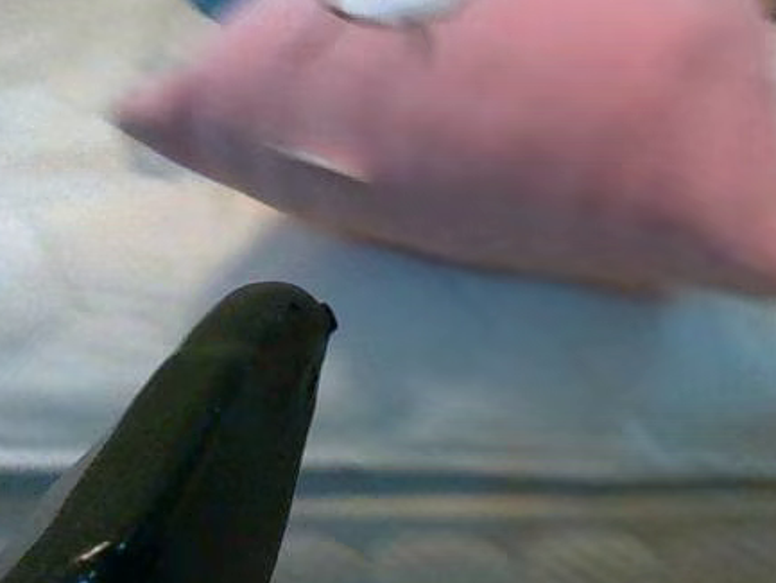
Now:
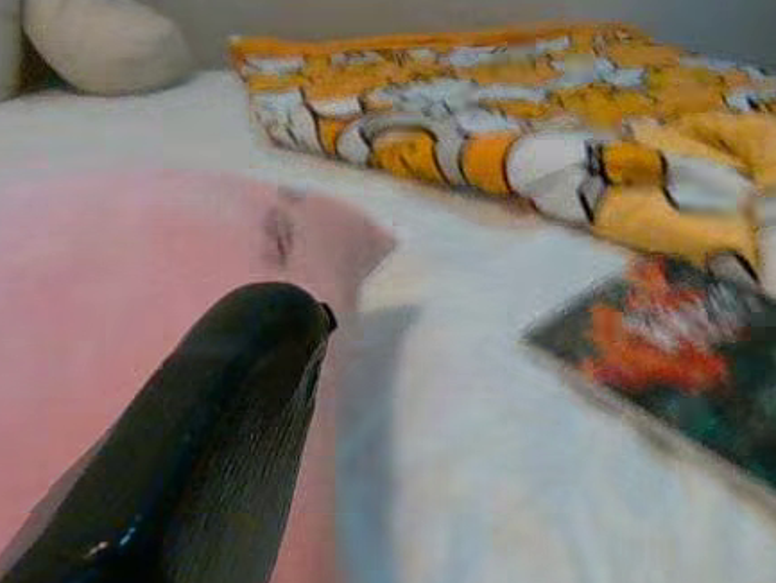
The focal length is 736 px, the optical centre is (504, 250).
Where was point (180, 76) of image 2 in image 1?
out of view
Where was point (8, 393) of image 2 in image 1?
out of view
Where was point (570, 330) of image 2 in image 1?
out of view
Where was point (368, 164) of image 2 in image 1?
hidden
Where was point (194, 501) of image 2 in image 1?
on the gripper
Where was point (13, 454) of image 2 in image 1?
out of view
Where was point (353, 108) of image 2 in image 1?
out of view
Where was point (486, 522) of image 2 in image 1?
out of view
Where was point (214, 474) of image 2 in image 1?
on the gripper
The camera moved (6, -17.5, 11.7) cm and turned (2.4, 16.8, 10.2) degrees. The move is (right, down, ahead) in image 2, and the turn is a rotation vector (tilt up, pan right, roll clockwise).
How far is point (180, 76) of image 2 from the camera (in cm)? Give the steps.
In image 1: out of view, so can't triangulate
Depth ≈ 109.6 cm
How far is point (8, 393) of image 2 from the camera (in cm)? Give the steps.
In image 1: out of view, so can't triangulate
Depth ≈ 21.4 cm
